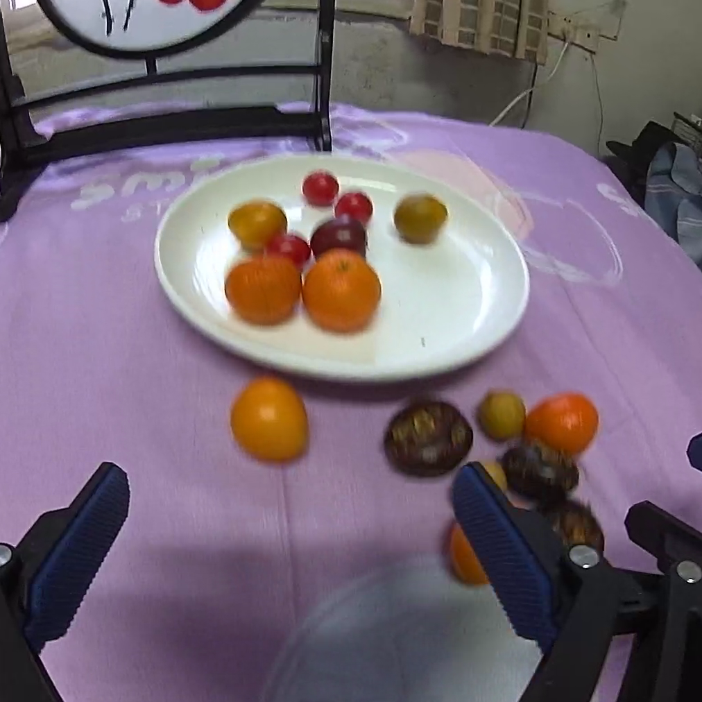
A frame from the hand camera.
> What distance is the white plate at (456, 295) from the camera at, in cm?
27.5 cm
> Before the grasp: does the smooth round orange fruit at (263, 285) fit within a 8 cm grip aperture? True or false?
true
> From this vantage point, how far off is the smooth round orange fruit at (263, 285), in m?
0.230 m
